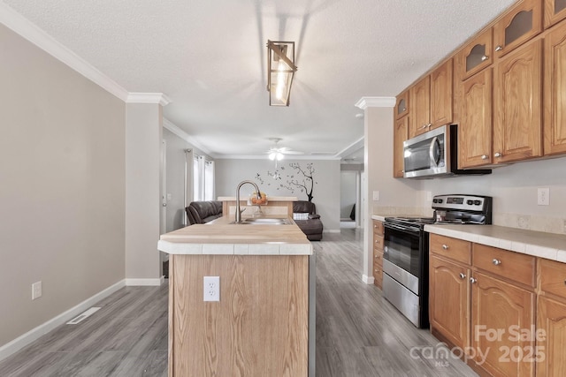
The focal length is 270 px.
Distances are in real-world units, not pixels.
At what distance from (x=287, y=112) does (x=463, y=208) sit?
265 cm

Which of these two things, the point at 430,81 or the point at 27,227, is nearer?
the point at 27,227

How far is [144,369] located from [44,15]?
2.58 metres

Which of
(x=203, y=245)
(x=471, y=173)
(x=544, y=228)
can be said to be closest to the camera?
(x=203, y=245)

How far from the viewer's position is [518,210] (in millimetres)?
2096

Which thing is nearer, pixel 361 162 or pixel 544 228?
pixel 544 228

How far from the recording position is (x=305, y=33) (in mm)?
2113

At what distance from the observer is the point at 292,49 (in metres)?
2.29

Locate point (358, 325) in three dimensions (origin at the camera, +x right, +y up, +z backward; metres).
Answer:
(0.68, -1.24, -2.43)

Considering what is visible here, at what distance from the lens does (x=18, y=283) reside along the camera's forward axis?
6.48 feet

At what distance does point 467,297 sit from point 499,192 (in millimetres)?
1022

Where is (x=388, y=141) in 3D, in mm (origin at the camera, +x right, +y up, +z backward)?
(1408, 624, -3586)

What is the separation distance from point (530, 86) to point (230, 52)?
221cm

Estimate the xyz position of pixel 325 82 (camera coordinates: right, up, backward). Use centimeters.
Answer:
(47, 119, -302)

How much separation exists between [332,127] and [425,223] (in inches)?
115

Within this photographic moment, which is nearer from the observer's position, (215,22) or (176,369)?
(176,369)

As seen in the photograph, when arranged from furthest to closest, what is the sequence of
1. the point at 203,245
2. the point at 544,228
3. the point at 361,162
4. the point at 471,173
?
the point at 361,162 > the point at 471,173 > the point at 544,228 > the point at 203,245

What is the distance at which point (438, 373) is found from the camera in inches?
70.0

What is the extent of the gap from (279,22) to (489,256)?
2117mm

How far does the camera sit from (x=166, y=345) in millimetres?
2078

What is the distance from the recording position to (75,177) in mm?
2580

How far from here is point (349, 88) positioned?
320 cm

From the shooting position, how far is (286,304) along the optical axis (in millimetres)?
1294
